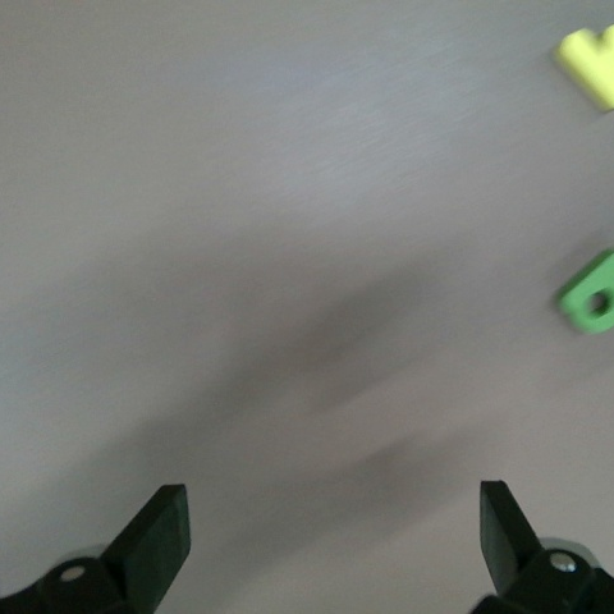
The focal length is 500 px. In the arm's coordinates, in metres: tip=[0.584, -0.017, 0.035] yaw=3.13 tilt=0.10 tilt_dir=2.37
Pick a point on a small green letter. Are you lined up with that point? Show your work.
Small green letter: at (598, 299)
Where the gripper would land: (333, 434)
Offset right in the picture ≈ 0.110 m
Offset up in the picture ≈ 0.053 m
Picture right, in the arm's axes = (cos(yaw), sin(yaw)) = (cos(3.13), sin(3.13)) = (-1.000, 0.012)
Picture up, in the arm's axes = (-sin(yaw), cos(yaw)) = (-0.012, -1.000)
Move = offset right × picture right + offset up × picture up = 0.110 × (-1.000, 0.012) + 0.053 × (-0.012, -1.000) = (-0.111, -0.052) m
Target = tip + move = (0.584, -0.017) + (-0.111, -0.052) = (0.473, -0.069) m
Distance to move = √((-0.111)² + (-0.052)²) = 0.123 m
Lined up (within 0.02 m)? 0.123 ≥ 0.02, so no
